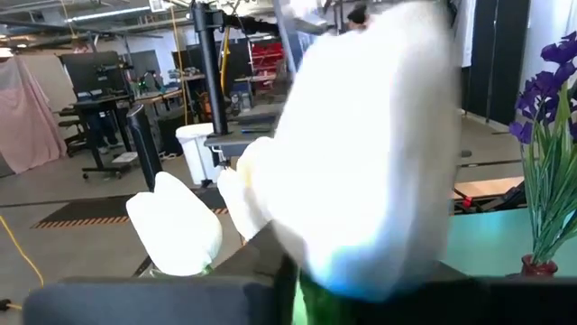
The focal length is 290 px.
Input: If the robot shifts sideways to the camera's right, does it go toward or away from the red vase?
Output: toward
Input: Which of the gripper's sides, left or right, faces away from the red vase from the wrist camera's view?
Output: left
Input: In a Cartesian frame with y pointing up over the image, would subtracting the y of the red vase from the y of the purple flower located at (521, 131) give a negative or positive number?
Output: positive
